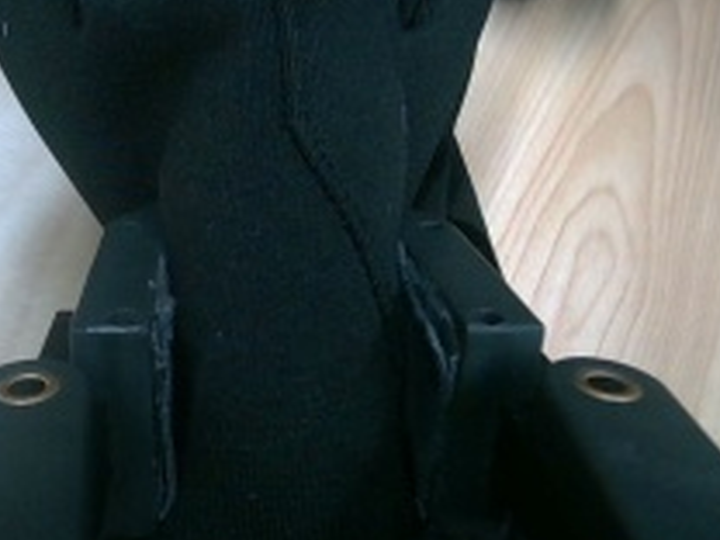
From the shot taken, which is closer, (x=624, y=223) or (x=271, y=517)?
(x=271, y=517)

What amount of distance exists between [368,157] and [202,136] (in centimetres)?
2.1

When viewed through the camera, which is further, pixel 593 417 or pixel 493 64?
pixel 493 64

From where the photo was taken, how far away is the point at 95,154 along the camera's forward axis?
0.341 ft

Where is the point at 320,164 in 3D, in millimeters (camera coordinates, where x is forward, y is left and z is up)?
(91, 5, 13)

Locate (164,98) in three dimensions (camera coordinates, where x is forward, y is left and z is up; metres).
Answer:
(0.095, 0.025, 0.022)

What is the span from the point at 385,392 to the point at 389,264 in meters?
0.016

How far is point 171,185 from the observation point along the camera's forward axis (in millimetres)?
93

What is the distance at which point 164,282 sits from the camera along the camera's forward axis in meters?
0.089

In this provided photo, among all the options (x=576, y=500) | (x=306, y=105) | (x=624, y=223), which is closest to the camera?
(x=576, y=500)

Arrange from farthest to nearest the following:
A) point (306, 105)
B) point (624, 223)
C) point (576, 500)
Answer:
point (624, 223) > point (306, 105) > point (576, 500)

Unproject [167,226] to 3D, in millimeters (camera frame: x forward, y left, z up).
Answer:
(93, 25, 6)

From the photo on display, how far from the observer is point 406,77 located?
0.114m

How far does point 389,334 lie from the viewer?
94 millimetres

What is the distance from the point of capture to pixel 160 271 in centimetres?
9.0

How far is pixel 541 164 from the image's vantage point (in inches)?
8.21

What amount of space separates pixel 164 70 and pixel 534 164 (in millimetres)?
134

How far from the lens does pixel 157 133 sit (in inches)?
3.85

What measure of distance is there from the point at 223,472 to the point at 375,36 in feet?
0.187

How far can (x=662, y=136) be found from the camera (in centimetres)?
22.9

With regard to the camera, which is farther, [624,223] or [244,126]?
[624,223]

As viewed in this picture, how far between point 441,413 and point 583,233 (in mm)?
129

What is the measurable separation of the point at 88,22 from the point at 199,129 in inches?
0.80
